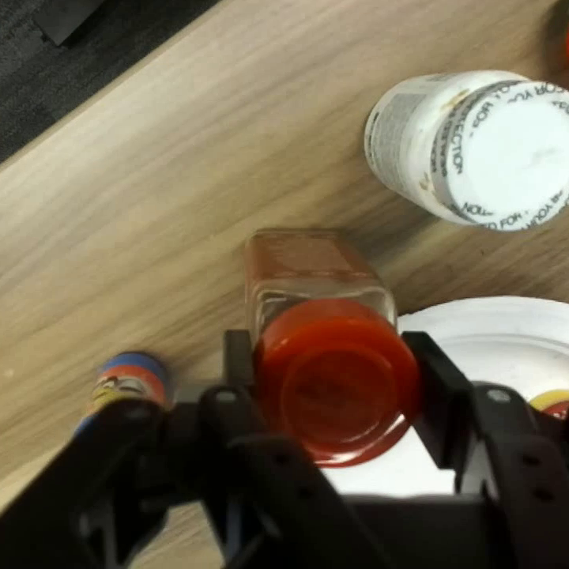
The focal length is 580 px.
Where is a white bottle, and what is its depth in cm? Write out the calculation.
Pixel: (477, 135)
Edge pixels: (465, 224), (491, 71)
Span in pixels = sqrt((491 - 465)**2 + (224 - 71)**2) = 155 px
True span ~ 4.4 cm
Distance from the camera = focal length * true span / span in pixels = 580 * 4.4 / 155 = 16.5 cm
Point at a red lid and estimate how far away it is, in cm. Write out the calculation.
Pixel: (337, 386)
Edge pixels: (271, 323), (402, 434)
Span in pixels = sqrt((402 - 271)**2 + (434 - 323)**2) = 172 px
True span ~ 4.4 cm
Distance from the camera = focal length * true span / span in pixels = 580 * 4.4 / 172 = 14.8 cm
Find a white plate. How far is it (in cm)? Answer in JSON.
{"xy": [533, 344], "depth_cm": 24.9}
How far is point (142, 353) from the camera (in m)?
0.265
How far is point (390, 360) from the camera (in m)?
0.145
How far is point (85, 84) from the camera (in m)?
1.247
